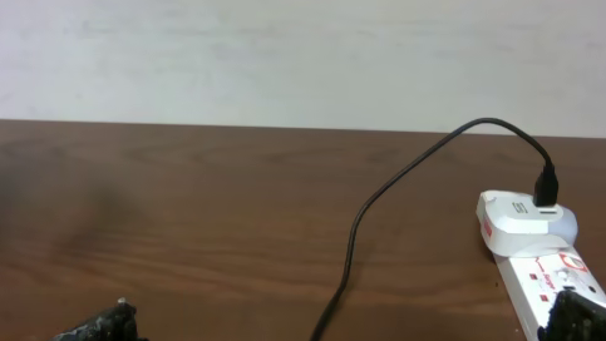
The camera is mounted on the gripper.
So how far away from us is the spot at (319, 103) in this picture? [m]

About 0.589 metres

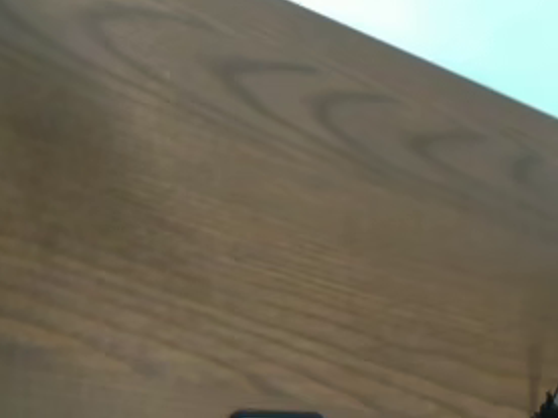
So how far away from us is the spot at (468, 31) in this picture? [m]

About 0.634 metres

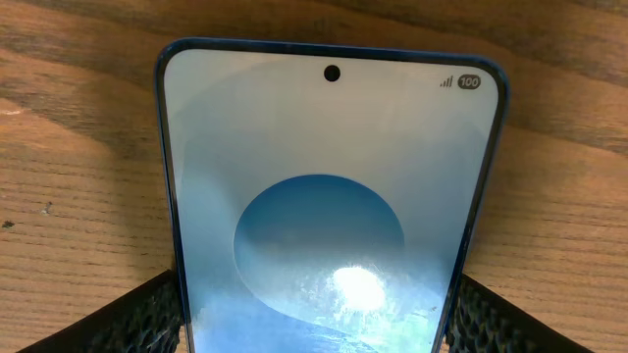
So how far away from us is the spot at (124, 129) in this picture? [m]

About 0.079 metres

